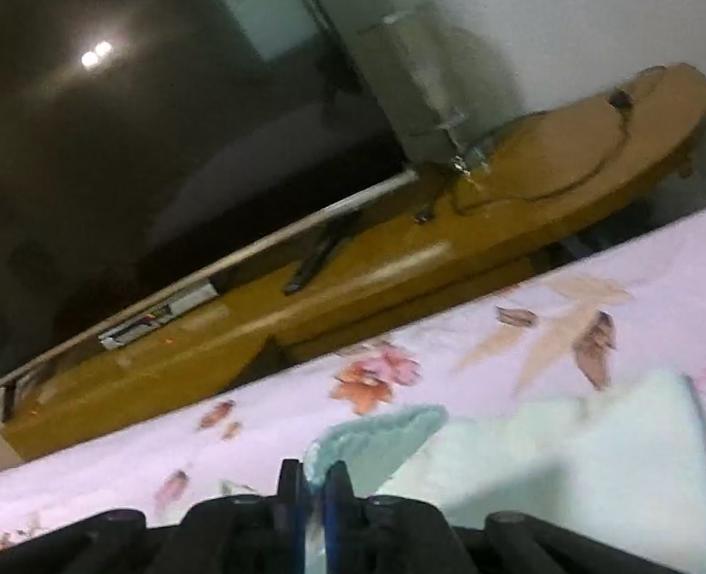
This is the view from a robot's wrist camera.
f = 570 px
The real-world distance between pixel (599, 517) and pixel (199, 11) is approximately 778 millimetres.
The real-world distance between pixel (424, 9) and pixel (267, 217) is approximately 425 millimetres.
The real-world distance between pixel (264, 39) and pixel (300, 415) is approximately 569 millimetres.
Of pixel (300, 415) and pixel (267, 217), the camera is farther from pixel (267, 217).
In camera coordinates, pixel (199, 11) has a depth of 725 millimetres.
Pixel (264, 39) appears at a camera distance of 742 millimetres.
The z-distance from the camera to pixel (599, 517) is 207 millimetres.
From the look of it, pixel (424, 9) is 843 millimetres from the camera.
